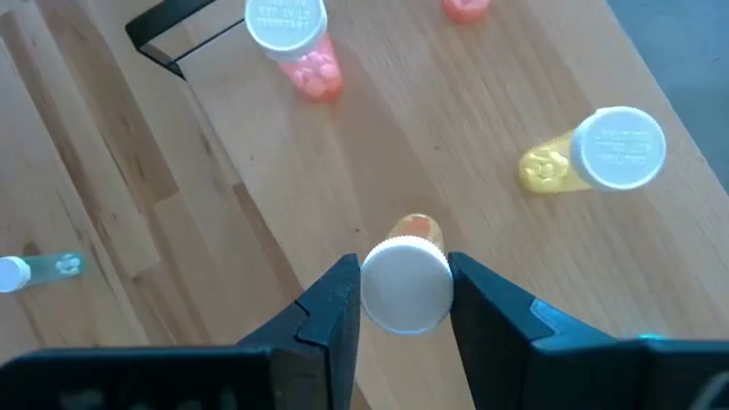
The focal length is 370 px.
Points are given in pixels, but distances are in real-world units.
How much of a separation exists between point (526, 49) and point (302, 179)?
0.127m

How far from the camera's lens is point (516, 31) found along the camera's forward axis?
18.0 centimetres

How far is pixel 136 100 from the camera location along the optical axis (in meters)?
0.337

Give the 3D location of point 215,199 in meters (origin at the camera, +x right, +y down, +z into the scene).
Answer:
(-0.141, -0.005, 0.333)

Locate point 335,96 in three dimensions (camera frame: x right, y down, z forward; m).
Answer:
(-0.018, -0.054, 0.182)

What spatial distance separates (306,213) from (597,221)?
14.0cm

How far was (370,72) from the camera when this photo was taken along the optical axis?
18.2cm

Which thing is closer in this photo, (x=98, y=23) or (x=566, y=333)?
(x=566, y=333)

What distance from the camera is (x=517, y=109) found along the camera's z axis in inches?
7.05

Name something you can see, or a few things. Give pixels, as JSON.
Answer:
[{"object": "yellow-orange bottle", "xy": [412, 228]}]

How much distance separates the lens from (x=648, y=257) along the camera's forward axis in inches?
6.81

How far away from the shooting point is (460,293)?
0.296 ft

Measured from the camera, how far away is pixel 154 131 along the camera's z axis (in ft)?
1.101

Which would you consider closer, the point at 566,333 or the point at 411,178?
the point at 566,333

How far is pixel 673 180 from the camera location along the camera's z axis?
173 millimetres

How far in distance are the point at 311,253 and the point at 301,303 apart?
10.8 cm

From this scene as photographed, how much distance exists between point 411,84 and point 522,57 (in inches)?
2.19

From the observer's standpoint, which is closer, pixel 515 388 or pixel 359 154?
pixel 515 388
